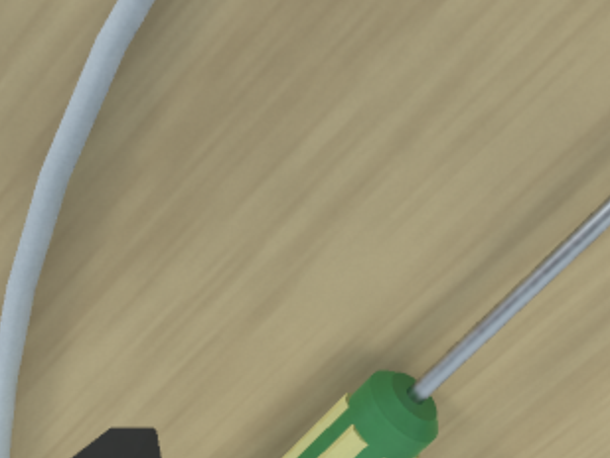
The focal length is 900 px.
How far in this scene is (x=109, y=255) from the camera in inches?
7.42

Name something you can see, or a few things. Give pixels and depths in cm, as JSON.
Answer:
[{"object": "screwdriver", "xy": [362, 445], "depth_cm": 17.9}]

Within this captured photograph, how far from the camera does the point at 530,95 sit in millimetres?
162

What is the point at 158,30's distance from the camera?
166 mm

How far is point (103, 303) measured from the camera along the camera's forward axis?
19.4 cm
